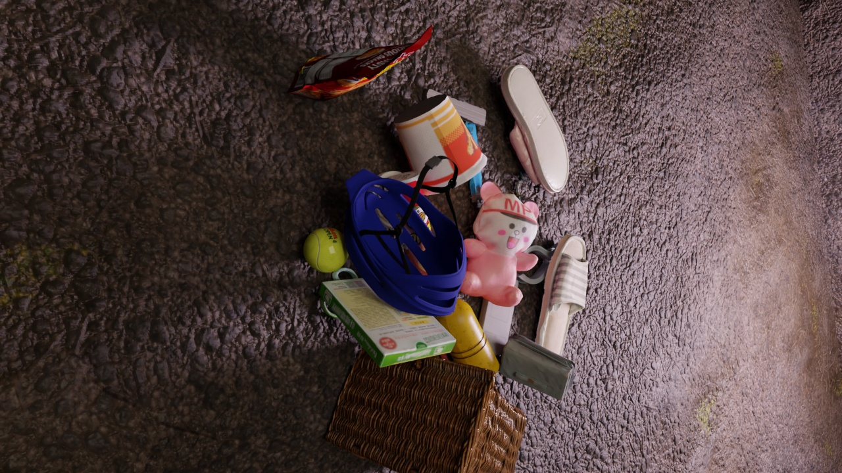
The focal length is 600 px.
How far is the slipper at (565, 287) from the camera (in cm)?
121.4
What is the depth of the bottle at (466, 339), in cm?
103.9
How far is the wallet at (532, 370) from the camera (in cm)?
109.8
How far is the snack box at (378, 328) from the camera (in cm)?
86.6
